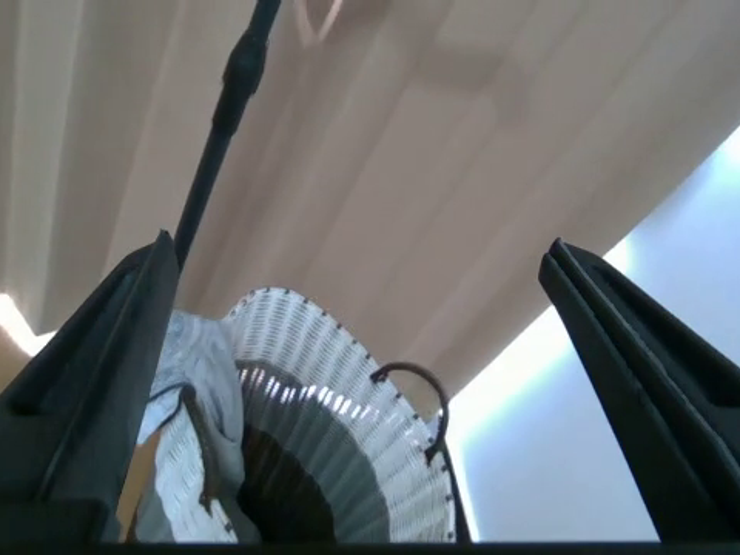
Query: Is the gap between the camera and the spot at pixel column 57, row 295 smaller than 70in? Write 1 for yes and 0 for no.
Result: 1
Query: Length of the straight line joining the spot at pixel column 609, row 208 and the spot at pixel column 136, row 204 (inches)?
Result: Approximately 33.7in
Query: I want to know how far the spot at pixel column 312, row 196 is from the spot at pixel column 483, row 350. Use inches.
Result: Approximately 21.2in
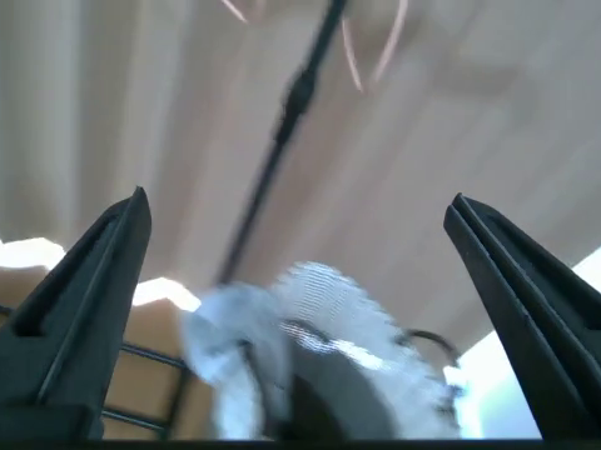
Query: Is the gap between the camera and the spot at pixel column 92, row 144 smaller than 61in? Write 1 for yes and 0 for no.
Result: 1
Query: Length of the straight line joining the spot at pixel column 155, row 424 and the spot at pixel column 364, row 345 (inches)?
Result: Approximately 18.3in
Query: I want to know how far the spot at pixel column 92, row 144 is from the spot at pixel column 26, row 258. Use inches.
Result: Approximately 14.8in
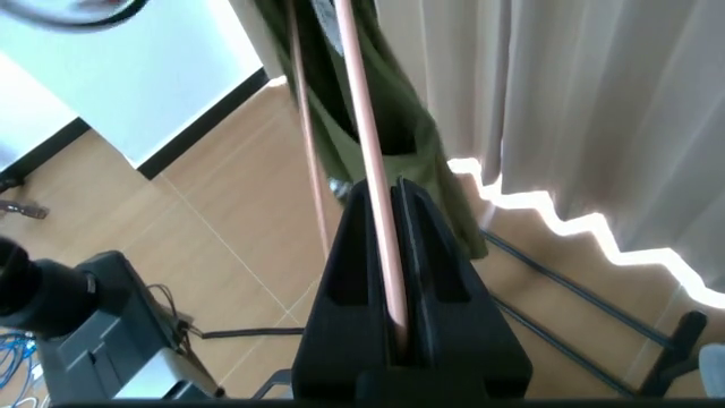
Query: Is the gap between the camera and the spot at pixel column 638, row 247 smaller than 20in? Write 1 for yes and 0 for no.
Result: 0
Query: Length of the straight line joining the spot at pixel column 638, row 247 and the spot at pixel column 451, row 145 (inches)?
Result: Approximately 22.7in
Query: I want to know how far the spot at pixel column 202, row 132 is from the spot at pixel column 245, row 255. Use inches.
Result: Approximately 33.7in
